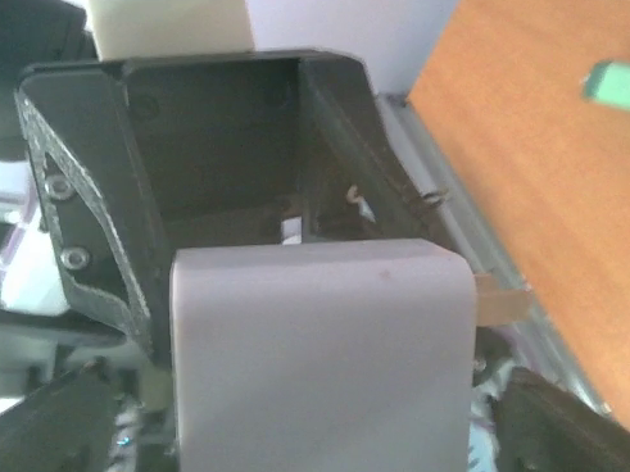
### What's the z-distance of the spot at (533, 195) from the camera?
0.424 m

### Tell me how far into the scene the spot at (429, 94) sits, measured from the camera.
0.583 m

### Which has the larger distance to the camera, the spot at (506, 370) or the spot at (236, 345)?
the spot at (506, 370)

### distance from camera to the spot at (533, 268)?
0.415 m

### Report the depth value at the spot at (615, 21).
0.370 m

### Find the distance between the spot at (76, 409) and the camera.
0.080 m

